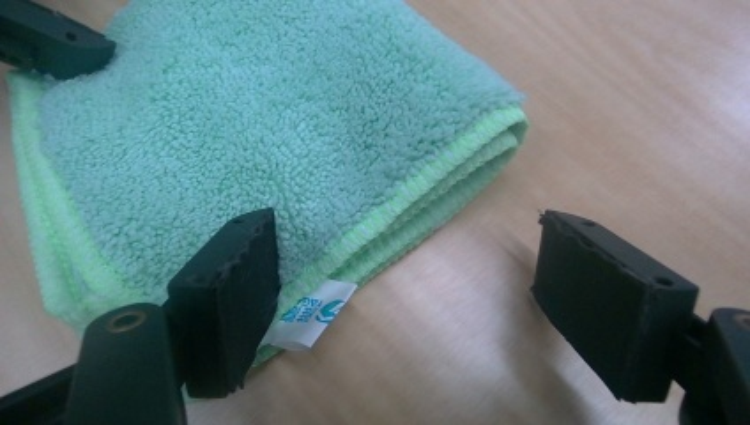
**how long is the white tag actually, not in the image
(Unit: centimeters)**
2.0

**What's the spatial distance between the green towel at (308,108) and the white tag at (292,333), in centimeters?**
5.6

